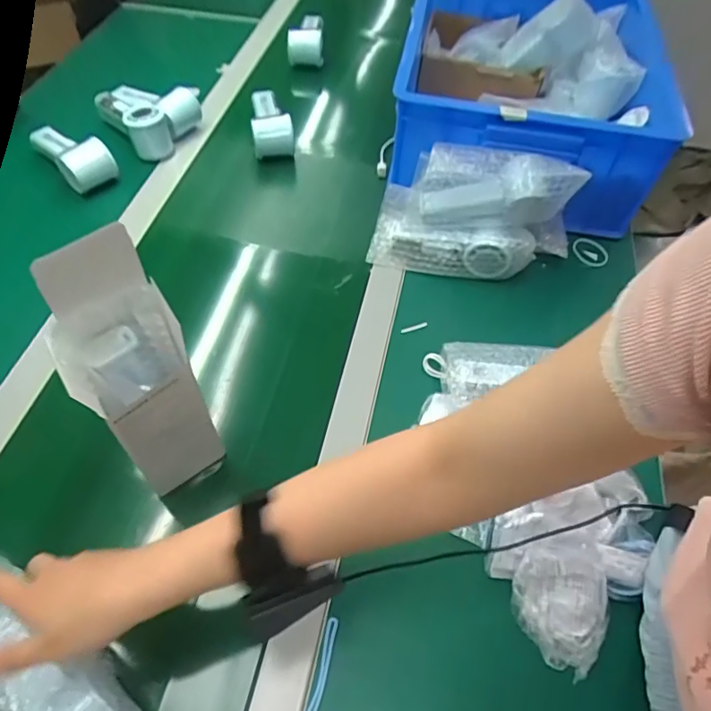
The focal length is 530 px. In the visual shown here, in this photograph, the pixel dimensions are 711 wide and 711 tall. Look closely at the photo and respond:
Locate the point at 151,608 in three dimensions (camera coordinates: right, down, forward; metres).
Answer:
(-0.123, 0.153, 0.323)

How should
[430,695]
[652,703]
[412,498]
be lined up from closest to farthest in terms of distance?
[412,498] → [652,703] → [430,695]

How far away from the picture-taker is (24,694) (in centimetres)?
36.3

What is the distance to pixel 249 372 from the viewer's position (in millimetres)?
774

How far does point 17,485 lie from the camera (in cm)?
60.4

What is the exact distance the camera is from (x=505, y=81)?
84.9 cm

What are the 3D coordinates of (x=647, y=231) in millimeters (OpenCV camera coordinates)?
(1047, -444, 1911)

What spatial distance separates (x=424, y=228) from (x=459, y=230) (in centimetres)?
4.4

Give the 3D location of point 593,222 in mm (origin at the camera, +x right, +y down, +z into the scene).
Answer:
(324, -181, 728)

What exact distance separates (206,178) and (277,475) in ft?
1.53

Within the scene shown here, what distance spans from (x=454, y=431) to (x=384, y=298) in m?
0.42

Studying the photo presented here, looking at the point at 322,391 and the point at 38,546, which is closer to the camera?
the point at 38,546

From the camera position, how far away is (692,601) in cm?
32.4

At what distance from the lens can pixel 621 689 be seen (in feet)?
1.38

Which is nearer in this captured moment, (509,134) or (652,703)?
(652,703)

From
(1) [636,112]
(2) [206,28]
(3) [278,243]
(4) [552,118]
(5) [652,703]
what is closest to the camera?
(5) [652,703]

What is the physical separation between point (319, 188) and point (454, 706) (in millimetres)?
663

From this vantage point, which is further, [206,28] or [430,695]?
[206,28]

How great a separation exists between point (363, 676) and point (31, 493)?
1.391 feet

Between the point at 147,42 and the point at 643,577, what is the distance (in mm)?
1225

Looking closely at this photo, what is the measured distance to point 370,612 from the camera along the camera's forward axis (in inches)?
18.54

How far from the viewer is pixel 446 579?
472mm

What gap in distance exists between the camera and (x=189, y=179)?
79.6 centimetres
